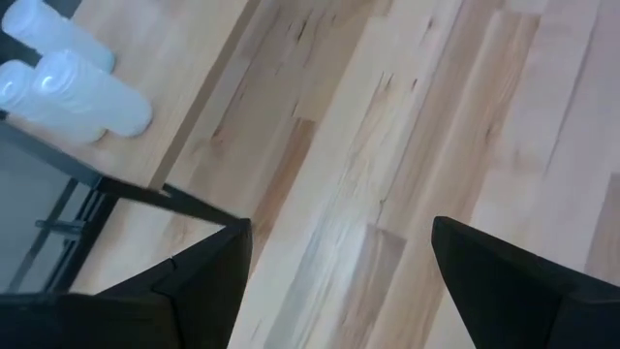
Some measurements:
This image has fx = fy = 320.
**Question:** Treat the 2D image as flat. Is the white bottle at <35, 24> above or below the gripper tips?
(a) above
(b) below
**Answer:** (a) above

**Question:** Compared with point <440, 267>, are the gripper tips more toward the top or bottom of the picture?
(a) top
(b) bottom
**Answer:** (a) top

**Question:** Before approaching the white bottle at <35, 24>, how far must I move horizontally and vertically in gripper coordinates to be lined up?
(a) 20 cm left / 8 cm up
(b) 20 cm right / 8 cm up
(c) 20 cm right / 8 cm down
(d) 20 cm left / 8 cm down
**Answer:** (a) 20 cm left / 8 cm up

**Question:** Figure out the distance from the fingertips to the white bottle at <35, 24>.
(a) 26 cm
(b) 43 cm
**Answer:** (a) 26 cm

